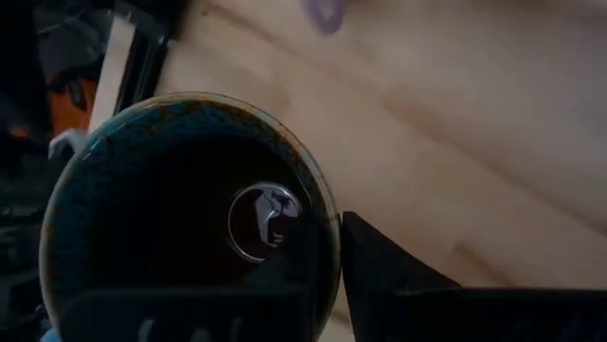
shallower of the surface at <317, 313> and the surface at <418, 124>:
The surface at <317, 313>.
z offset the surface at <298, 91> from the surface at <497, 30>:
0.116 m.
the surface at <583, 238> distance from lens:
0.241 m.
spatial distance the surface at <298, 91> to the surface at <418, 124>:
0.152 m.
